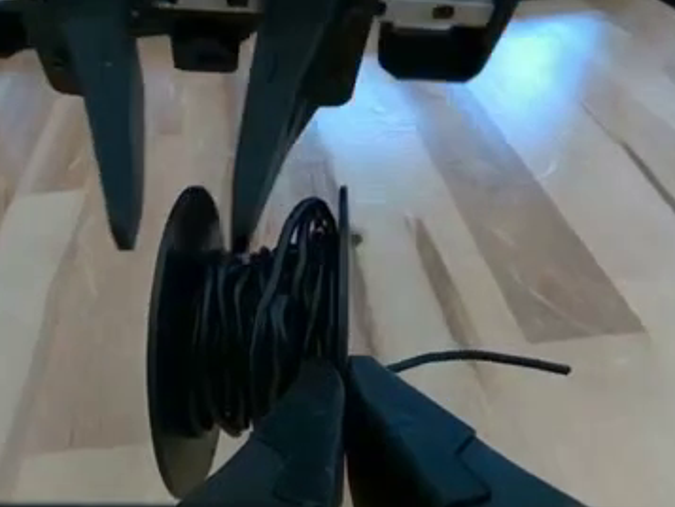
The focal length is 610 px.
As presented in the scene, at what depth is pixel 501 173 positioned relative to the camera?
31.4 cm

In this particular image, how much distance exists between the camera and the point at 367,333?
0.751 ft

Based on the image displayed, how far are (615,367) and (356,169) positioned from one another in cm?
15.7

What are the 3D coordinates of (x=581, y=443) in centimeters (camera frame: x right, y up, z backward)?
(7.4, -5.8, -19.4)

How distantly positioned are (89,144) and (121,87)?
22.6 cm

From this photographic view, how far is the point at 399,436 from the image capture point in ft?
0.24

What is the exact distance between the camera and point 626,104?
37.0 centimetres

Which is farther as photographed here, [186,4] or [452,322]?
[452,322]

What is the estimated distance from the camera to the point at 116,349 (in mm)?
222

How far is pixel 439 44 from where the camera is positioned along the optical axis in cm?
20.7

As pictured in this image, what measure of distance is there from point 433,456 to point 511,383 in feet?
0.51

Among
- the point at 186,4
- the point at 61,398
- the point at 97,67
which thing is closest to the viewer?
the point at 97,67

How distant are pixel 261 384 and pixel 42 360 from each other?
0.14 metres

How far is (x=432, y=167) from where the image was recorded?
0.32m

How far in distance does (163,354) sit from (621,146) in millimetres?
291

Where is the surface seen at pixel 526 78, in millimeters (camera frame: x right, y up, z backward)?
(117, 109, -402)

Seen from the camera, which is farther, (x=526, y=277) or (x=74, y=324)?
(x=526, y=277)

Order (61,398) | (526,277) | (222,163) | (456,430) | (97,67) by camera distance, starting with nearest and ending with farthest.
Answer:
(456,430) → (97,67) → (61,398) → (526,277) → (222,163)

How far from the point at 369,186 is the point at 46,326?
163 mm

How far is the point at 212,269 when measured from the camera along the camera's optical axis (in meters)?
0.13

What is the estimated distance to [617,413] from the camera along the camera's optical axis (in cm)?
20.3

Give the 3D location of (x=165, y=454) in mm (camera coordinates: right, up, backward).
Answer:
(-33, -39, -114)

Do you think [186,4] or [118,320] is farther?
[118,320]
